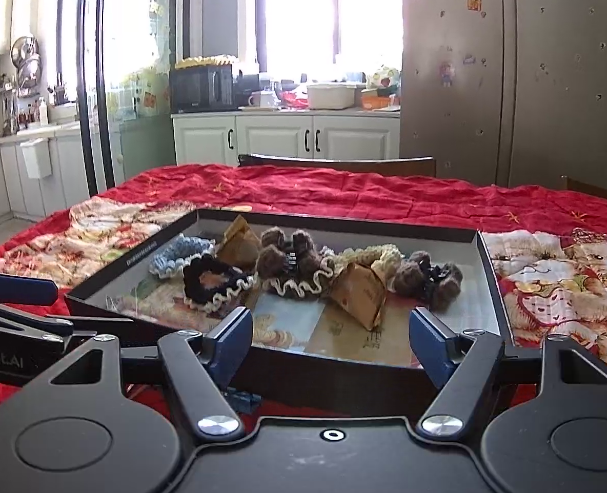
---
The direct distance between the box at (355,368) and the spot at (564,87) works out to 1455 mm.
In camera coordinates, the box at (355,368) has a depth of 192 mm.
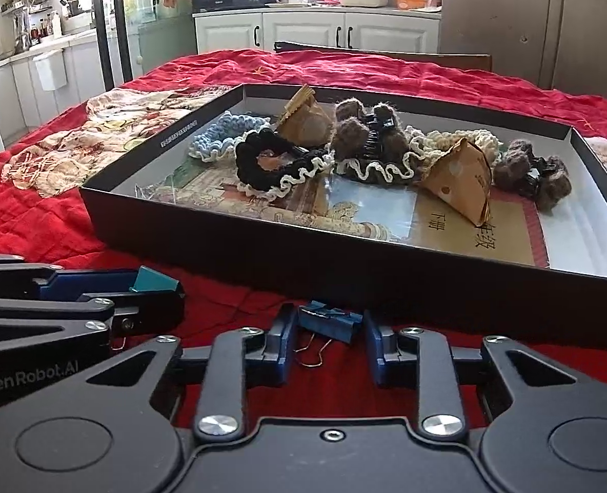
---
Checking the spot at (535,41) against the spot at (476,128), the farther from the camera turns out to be the spot at (535,41).
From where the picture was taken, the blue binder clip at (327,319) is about 157 mm away.
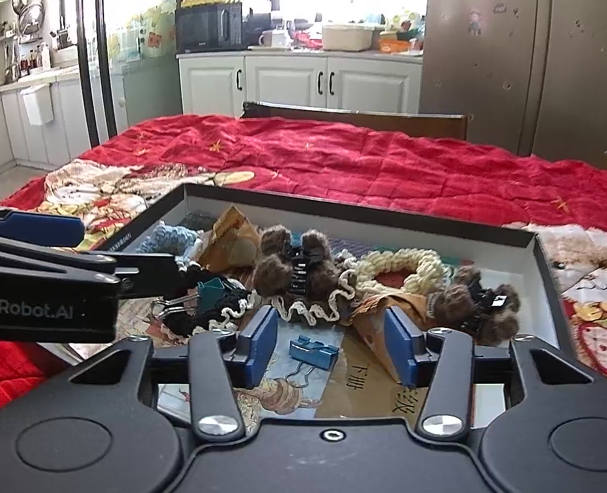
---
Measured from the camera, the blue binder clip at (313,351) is 214 mm away.
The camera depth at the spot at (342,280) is 239 mm.
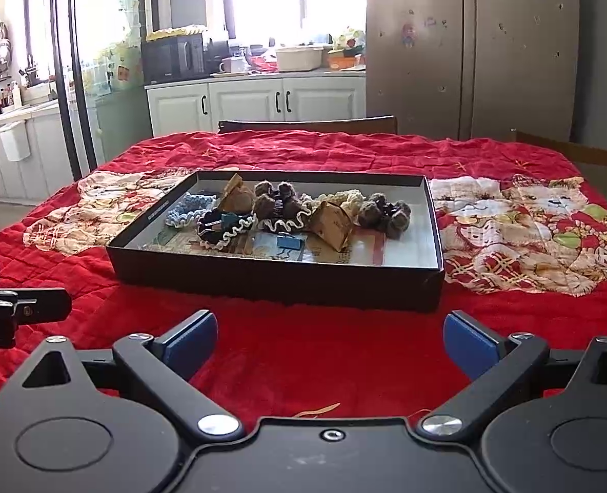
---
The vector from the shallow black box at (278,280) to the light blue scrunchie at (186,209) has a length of 213 mm.
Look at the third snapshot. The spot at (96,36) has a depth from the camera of 1456 mm.
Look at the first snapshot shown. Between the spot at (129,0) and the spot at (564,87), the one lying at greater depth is the spot at (129,0).
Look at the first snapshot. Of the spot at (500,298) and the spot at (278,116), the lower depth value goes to the spot at (500,298).
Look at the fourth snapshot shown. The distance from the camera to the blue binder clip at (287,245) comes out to 396 mm.
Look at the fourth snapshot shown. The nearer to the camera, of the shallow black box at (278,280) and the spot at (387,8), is the shallow black box at (278,280).
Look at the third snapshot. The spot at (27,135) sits 2557 mm from the camera.
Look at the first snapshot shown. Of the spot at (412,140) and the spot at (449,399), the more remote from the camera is the spot at (412,140).
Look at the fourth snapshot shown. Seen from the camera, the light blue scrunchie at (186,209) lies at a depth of 468 mm.
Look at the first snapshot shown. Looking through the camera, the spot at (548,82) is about 1109 mm away.
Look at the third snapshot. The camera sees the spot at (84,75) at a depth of 1496 mm.
